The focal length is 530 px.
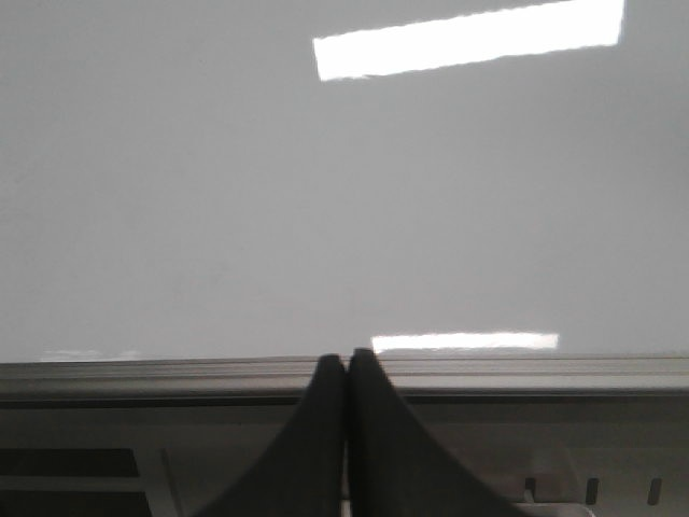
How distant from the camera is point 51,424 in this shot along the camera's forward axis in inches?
13.17

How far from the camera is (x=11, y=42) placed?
358mm

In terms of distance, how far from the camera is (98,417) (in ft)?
1.057

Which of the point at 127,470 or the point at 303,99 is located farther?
the point at 127,470

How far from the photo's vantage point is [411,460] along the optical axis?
7.4cm

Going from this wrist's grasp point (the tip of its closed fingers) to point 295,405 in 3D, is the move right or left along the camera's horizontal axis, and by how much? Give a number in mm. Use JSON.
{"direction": "left", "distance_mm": 31}

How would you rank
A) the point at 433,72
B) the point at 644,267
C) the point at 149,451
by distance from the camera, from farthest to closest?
the point at 149,451
the point at 433,72
the point at 644,267

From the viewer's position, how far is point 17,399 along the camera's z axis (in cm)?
31.0

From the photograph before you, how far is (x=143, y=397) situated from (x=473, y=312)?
191 mm

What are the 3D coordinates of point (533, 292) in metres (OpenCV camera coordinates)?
(0.100, 0.024, 0.286)

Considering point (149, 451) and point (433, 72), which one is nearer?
point (433, 72)

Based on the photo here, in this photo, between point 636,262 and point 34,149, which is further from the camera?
point 34,149

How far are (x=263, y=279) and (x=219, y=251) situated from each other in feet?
0.106

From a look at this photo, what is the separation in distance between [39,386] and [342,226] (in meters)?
0.199

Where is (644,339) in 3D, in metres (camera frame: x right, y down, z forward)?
(0.153, 0.048, 0.276)

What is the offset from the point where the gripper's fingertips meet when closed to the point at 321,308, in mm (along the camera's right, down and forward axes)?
(-16, 3, 182)

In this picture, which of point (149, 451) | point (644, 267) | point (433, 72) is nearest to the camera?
point (644, 267)

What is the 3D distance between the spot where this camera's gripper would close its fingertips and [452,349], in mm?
180

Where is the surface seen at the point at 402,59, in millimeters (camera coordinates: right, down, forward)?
(32, -112, 317)

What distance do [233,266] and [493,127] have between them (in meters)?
0.171

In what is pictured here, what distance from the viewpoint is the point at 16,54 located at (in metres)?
0.355

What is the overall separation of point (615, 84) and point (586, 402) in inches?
6.91

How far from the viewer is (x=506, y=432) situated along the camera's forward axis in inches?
13.09

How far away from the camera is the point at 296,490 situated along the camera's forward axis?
0.218 ft

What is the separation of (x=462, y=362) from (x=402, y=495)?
22.8 cm

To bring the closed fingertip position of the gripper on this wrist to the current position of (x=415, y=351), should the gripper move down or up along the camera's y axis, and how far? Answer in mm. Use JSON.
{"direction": "down", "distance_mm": 25}

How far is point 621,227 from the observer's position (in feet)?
0.939
